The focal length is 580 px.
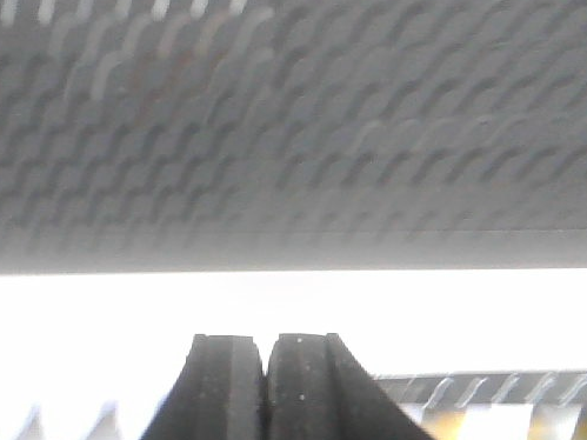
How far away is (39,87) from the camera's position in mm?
258

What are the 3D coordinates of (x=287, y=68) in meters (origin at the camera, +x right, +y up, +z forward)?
(-0.003, 0.067, 0.257)

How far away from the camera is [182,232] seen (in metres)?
0.293

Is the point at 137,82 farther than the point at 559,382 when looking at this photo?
No

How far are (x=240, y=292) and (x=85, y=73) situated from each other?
13.4 cm

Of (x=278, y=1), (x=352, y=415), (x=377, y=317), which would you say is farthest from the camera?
(x=377, y=317)

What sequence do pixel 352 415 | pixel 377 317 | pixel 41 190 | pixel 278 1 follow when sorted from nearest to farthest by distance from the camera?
pixel 352 415 → pixel 278 1 → pixel 41 190 → pixel 377 317

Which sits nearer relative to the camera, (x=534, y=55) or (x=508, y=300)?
(x=534, y=55)

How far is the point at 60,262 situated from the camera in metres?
0.300

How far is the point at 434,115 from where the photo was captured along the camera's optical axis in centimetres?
27.0

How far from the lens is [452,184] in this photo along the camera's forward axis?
0.286 metres

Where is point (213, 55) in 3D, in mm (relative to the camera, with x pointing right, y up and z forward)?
(-35, 72, 254)

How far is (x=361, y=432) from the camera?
3.05 inches

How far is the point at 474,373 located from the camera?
301 millimetres

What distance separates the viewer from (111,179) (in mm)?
279

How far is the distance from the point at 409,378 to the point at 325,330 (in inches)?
1.98

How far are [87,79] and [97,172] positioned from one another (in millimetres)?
45

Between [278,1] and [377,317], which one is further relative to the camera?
[377,317]

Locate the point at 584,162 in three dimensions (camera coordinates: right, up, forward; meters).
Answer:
(0.137, 0.027, 0.284)

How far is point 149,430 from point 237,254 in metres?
0.220

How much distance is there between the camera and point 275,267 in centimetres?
30.5

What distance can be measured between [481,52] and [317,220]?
107mm

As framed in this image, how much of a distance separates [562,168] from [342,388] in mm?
234
